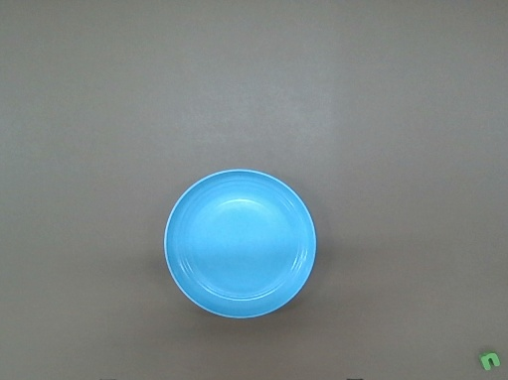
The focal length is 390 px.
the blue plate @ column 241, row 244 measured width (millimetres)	197
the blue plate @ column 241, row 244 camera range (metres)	0.519
